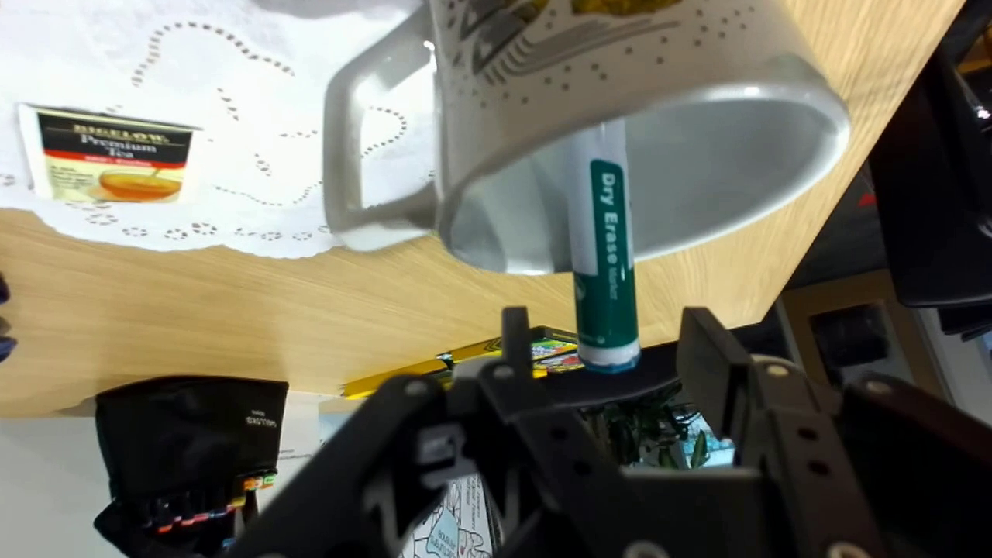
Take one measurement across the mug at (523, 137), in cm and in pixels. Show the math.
True size ≈ 12.7 cm
Endpoints: (324, 137), (849, 137)
Apparent size = 849 − 324 = 525 px
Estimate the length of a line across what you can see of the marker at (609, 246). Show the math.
True size ≈ 1.6 cm
Endpoints: (571, 249), (631, 245)
Apparent size = √((631 − 571)² + (249 − 245)²) = 60 px
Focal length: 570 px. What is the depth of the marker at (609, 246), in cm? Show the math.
Distance from the camera = focal length × true size / apparent size = 570 × 1.6 / 60 = 15.2 cm
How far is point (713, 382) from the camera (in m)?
0.143
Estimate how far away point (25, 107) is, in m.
0.186
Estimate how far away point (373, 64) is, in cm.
17.2
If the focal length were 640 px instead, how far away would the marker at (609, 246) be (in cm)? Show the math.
Distance from the camera = focal length × true size / apparent size = 640 × 1.6 / 60 = 17.1 cm
